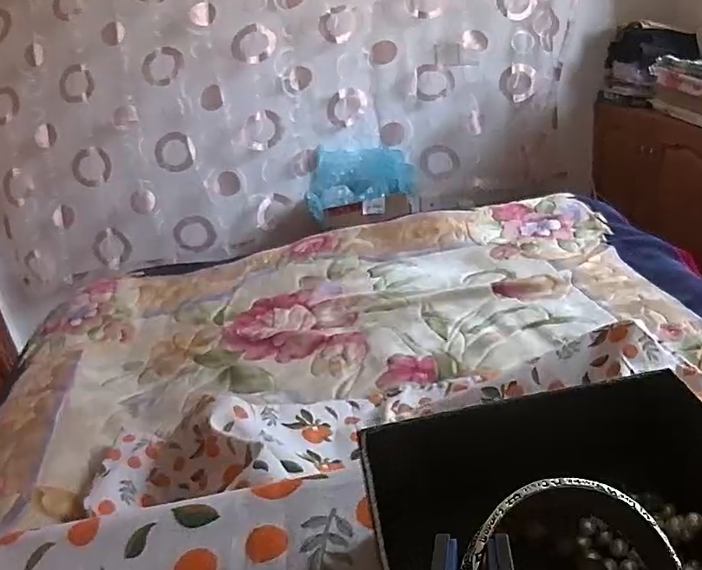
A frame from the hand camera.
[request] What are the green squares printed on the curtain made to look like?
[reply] The curtain has no green squares; its pattern is of pinkish rings and circles.
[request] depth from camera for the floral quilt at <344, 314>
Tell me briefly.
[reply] Roughly 39.1 inches.
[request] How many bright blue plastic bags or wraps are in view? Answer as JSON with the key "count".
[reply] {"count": 1}
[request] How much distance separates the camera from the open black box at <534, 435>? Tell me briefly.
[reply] Around 7.2 inches.
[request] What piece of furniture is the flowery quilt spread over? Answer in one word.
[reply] Bed
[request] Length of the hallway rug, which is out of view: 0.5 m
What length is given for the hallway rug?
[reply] 0.5 m
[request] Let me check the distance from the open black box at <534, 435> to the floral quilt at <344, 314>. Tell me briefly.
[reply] About 32.1 inches.
